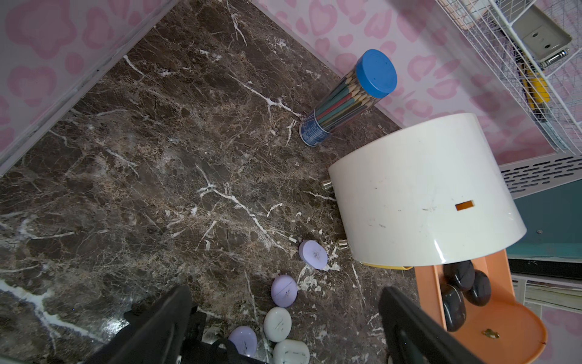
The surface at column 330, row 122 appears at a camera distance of 38.4 cm.
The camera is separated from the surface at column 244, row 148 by 41.1 cm.
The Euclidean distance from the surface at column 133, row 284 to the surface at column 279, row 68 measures 48.6 cm.
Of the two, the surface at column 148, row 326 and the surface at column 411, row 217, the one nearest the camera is the surface at column 148, row 326.
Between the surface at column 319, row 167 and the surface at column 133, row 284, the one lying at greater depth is the surface at column 319, row 167.
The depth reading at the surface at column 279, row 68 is 48.8 cm.
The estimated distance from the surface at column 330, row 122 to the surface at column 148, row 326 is 37.3 cm.
